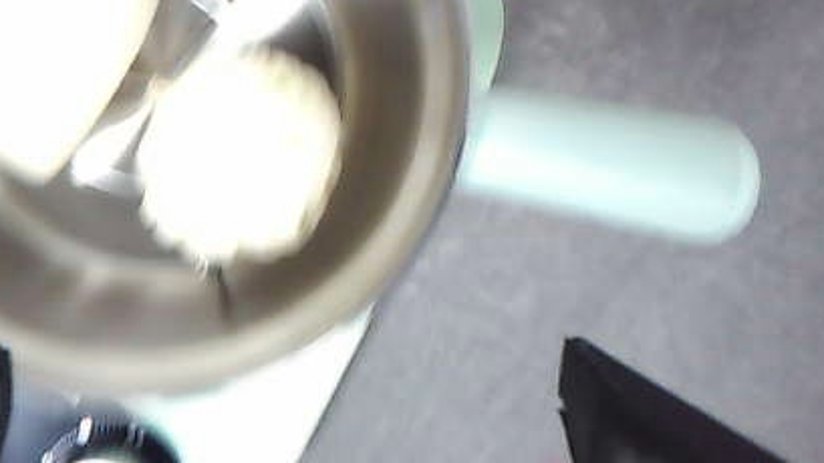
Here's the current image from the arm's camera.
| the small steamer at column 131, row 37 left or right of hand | left |
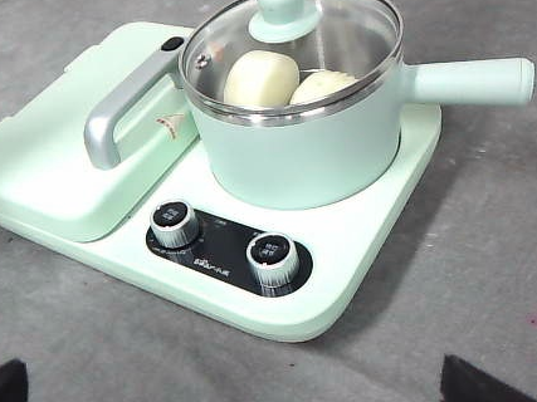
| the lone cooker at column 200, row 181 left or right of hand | left |
